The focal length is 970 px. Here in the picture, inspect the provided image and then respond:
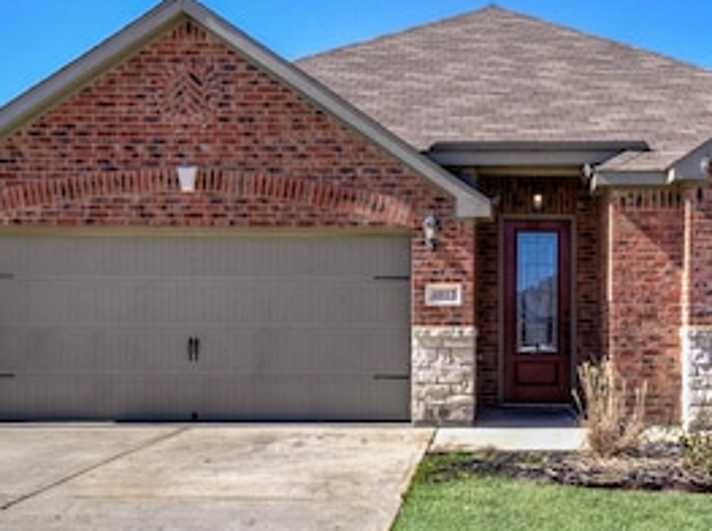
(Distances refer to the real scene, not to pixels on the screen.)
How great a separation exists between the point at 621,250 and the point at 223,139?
487cm

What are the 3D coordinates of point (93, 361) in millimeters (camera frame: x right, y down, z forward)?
(-3086, 1147, 12321)

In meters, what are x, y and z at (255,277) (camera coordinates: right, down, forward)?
(-1.16, 0.14, 11.99)

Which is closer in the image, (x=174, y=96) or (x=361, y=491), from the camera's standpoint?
(x=361, y=491)

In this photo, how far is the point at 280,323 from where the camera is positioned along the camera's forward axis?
472 inches

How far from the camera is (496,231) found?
505 inches

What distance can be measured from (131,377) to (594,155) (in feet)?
20.4

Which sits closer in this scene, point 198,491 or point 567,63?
point 198,491

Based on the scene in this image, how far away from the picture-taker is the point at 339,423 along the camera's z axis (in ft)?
38.6

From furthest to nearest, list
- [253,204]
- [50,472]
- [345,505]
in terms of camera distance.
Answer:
[253,204]
[50,472]
[345,505]

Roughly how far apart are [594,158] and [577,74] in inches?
119

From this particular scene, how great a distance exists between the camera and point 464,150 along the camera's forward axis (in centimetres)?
1208

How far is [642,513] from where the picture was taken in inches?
280

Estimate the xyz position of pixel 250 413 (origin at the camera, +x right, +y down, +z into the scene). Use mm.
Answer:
(-1221, 1771, 12050)

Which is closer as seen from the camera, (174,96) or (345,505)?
(345,505)

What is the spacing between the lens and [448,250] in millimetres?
11413

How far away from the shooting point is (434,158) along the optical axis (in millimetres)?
12172

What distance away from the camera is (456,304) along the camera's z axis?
37.3ft

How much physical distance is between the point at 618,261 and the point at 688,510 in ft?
14.4

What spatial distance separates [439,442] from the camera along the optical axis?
33.6 feet

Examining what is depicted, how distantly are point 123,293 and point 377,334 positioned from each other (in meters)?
3.08

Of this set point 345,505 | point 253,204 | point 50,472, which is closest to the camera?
point 345,505

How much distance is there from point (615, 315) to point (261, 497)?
16.4 feet
